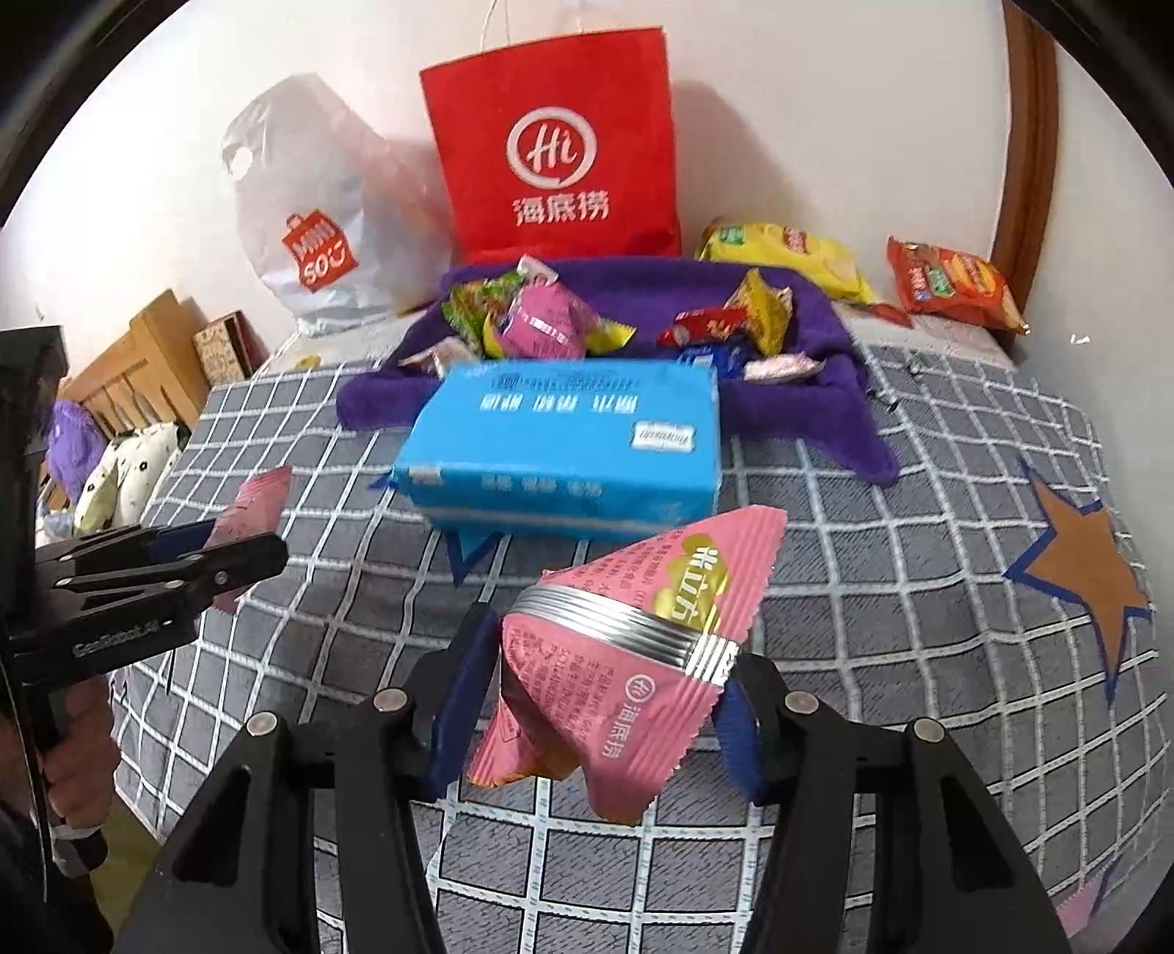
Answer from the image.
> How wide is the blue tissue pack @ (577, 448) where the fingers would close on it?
~91 mm
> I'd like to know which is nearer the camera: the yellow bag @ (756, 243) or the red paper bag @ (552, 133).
the red paper bag
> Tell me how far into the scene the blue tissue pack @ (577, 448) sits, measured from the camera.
~197 mm
